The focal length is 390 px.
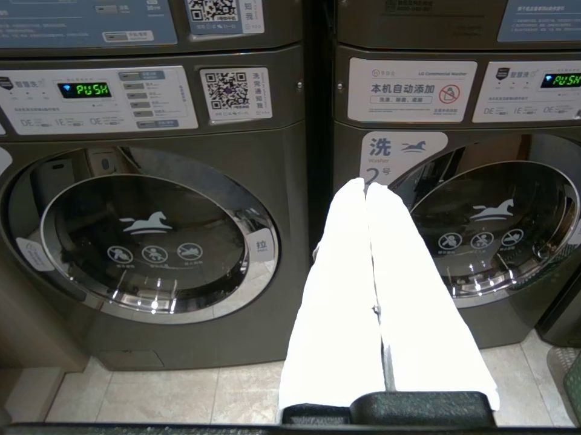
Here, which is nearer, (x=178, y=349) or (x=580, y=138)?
(x=580, y=138)

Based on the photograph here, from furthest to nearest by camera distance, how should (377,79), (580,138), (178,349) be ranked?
(178,349), (580,138), (377,79)

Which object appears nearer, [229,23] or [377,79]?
[229,23]

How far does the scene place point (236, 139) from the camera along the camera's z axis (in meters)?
0.685

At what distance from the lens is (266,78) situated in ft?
2.003

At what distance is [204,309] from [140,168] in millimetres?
440

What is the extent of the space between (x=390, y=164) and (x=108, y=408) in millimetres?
1128

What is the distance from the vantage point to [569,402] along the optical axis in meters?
1.120

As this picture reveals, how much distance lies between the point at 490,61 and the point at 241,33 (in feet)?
1.202

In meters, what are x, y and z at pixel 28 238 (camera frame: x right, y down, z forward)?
(-0.536, 0.045, 0.866)

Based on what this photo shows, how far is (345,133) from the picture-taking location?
0.685 metres

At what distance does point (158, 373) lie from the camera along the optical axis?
129.6cm

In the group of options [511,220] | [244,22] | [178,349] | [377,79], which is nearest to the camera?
[244,22]

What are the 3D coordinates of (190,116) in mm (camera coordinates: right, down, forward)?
(-156, -159, 646)

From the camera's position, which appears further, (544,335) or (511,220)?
(544,335)

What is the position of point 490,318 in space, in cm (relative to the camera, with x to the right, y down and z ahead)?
(58.6, 29.5, 110.4)

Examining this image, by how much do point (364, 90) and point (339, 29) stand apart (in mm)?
97

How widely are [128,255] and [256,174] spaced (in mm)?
371

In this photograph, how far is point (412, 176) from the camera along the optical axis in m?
0.734

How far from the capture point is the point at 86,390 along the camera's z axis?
4.213ft

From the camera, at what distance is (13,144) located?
0.685m

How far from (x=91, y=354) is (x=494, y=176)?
1298mm

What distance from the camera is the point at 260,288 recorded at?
990mm
